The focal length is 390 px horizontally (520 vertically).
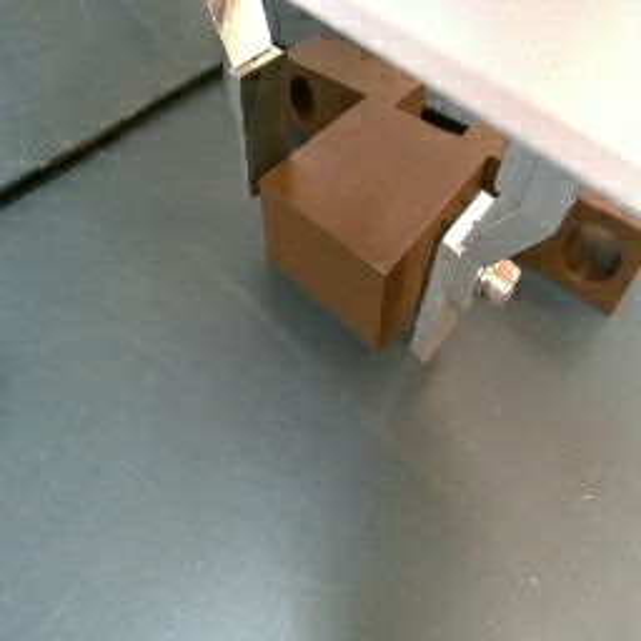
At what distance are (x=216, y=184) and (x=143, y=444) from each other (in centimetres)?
11.3

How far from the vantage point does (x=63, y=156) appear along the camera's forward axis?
21.2 centimetres

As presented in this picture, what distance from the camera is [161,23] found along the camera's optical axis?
0.242 m

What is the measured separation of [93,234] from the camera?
0.185 m

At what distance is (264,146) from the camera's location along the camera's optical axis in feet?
0.532

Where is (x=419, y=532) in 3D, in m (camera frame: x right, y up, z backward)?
(0.030, -0.045, -0.112)

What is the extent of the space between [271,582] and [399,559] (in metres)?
0.035

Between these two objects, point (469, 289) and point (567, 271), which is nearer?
point (469, 289)

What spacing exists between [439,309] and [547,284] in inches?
2.58

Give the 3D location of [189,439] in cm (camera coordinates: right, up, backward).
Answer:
(-4.1, -2.9, -12.9)

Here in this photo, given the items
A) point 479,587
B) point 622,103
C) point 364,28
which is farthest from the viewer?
point 479,587

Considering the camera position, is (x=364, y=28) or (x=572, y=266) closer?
(x=364, y=28)

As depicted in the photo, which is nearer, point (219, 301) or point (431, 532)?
point (431, 532)

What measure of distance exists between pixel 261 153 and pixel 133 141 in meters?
0.110

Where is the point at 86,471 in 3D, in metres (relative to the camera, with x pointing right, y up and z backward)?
(-0.072, -0.036, -0.124)

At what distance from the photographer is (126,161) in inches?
8.54

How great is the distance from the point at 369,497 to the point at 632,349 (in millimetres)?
108

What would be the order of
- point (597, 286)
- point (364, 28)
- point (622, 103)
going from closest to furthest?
point (622, 103) → point (364, 28) → point (597, 286)

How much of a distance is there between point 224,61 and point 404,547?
0.453 feet

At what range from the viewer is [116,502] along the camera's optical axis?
0.119 metres

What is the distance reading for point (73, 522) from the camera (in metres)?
0.116

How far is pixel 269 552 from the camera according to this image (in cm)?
11.0

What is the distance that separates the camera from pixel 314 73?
20.1cm
